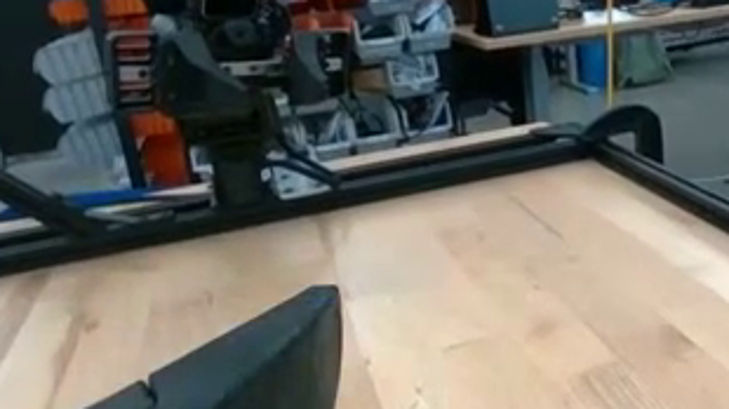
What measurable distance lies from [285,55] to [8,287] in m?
0.323

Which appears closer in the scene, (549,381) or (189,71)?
(549,381)

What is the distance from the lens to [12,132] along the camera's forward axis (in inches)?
167.09

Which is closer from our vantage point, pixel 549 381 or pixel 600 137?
pixel 549 381

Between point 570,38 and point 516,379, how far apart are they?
2.033m

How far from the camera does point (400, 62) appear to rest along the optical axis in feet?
7.858

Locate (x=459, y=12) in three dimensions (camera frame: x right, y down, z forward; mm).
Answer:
(324, -636, 2488)

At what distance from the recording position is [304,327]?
0.302ft

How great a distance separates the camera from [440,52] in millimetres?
2420

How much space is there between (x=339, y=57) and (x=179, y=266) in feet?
0.754

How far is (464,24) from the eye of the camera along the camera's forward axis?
8.175 feet

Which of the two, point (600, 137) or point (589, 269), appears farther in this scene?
point (600, 137)

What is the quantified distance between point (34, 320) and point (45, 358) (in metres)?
0.075

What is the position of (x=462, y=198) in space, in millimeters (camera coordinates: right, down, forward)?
(99, -6, 745)

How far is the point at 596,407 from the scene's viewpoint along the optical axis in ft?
1.290

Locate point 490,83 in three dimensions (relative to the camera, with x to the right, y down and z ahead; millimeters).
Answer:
(459, -434, 2677)

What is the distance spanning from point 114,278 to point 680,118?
3750mm

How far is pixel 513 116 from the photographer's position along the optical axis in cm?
274.7

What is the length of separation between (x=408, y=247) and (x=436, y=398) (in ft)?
0.737

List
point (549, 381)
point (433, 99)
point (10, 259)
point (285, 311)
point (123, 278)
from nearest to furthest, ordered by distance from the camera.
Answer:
point (285, 311), point (549, 381), point (123, 278), point (10, 259), point (433, 99)

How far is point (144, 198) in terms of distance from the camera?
2.832 feet

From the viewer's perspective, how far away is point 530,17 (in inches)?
92.30

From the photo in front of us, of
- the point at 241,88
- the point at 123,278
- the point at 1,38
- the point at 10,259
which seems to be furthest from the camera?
the point at 1,38
